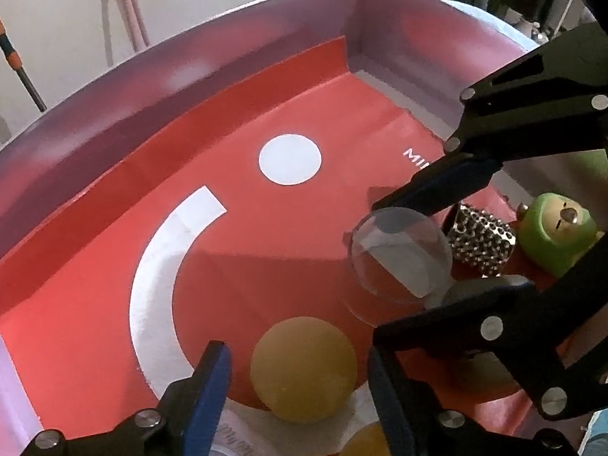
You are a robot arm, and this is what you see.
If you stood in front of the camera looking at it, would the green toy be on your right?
no
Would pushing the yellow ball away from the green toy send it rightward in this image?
no
